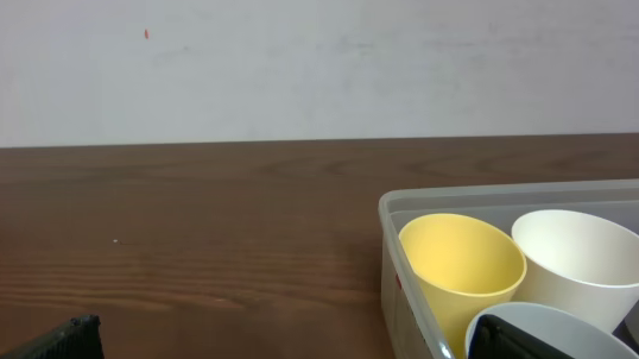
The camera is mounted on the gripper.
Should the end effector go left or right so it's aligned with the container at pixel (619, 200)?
right
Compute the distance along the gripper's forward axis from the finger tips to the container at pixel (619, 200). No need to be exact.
18 cm
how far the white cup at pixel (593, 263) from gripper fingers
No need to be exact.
26 cm
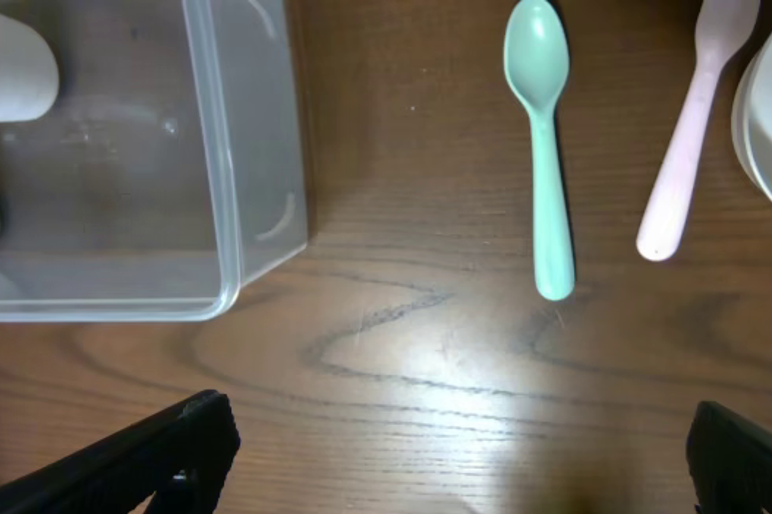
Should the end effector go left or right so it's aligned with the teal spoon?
right
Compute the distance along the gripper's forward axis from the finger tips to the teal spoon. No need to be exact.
19 cm
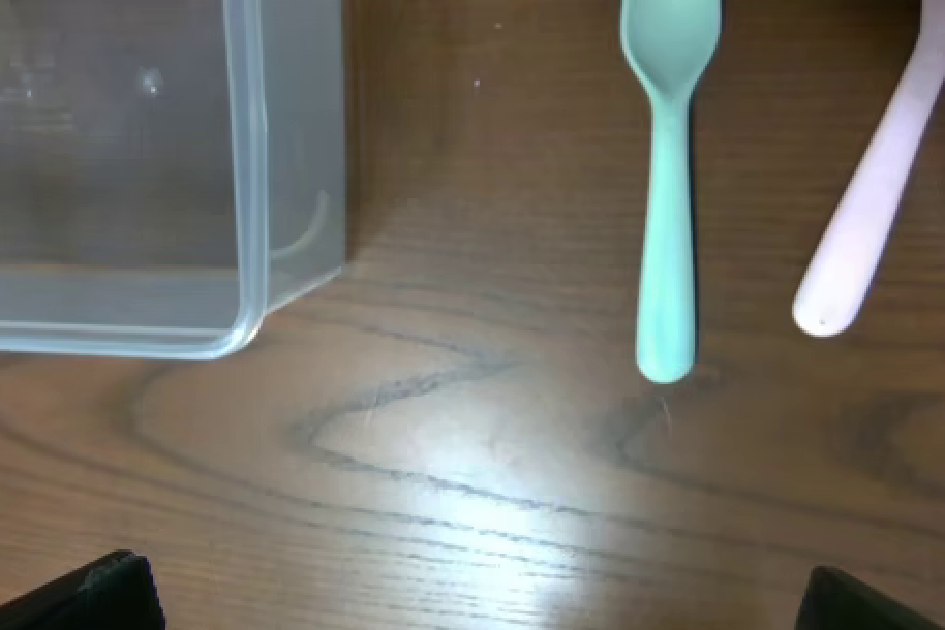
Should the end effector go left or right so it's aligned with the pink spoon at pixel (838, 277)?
right
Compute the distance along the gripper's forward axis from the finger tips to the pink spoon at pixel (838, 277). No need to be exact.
16 cm
